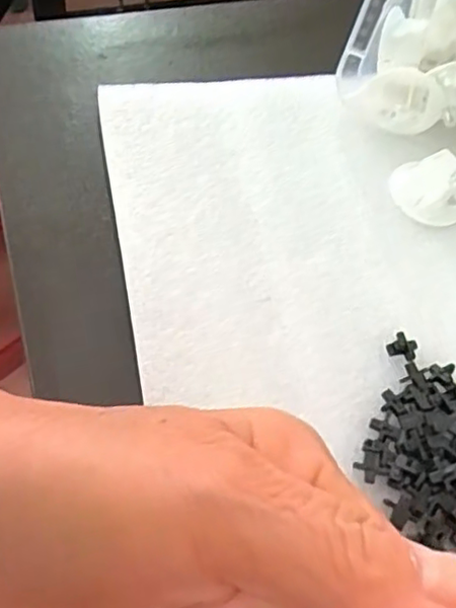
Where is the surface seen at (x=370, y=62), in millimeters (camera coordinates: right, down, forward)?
(61, -105, 274)

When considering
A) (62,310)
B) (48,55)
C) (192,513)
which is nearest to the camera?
(192,513)

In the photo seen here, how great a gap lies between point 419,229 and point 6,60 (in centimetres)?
20.2

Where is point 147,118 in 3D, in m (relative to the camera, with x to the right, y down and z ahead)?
(-0.035, -0.081, 0.273)

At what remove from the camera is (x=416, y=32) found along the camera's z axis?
0.889 feet

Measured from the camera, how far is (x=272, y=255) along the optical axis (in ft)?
0.83

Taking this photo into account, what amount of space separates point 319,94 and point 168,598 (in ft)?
0.75

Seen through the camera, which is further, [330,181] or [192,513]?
[330,181]

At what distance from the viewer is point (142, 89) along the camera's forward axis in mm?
283

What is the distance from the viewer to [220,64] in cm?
30.5

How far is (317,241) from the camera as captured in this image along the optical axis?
25.8 cm

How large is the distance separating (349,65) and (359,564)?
0.21 metres

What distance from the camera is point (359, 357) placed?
0.24 m

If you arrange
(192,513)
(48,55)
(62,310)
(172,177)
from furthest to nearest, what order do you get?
1. (48,55)
2. (172,177)
3. (62,310)
4. (192,513)

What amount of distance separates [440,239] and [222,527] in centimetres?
17.8

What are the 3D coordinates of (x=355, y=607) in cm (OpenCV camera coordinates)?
(2.5, 6.0, 13.4)

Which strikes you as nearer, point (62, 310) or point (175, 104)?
point (62, 310)

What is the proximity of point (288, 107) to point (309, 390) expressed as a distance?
0.13 m

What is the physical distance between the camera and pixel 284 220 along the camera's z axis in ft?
0.85

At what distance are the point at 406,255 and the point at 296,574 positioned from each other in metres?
0.16

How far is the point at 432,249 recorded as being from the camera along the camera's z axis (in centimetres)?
26.5

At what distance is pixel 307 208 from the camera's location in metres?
0.26

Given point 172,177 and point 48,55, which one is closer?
point 172,177
